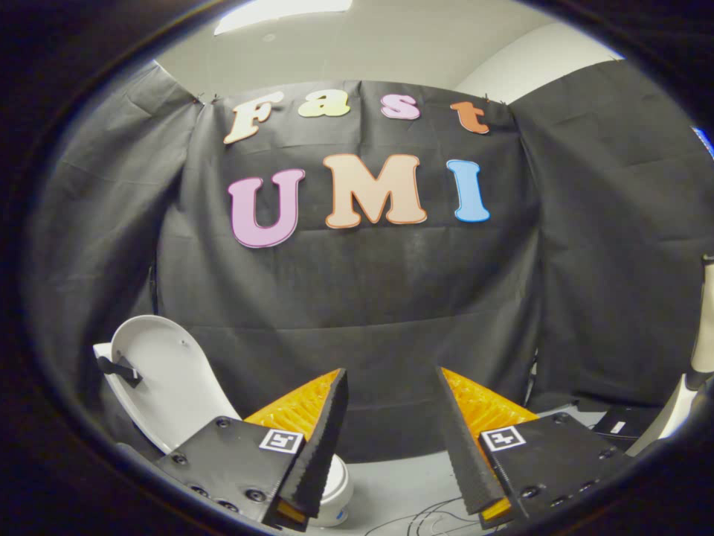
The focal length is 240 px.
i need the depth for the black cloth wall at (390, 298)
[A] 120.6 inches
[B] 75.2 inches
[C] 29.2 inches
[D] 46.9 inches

C

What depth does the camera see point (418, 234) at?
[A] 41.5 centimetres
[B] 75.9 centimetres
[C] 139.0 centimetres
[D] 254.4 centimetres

B

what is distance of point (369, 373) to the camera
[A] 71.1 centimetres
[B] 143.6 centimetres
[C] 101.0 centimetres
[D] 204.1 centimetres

A

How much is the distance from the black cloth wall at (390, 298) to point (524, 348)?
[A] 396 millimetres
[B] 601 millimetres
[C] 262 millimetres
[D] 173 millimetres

B

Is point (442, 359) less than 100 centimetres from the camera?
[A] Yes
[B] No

A

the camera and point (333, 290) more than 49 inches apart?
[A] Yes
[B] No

B

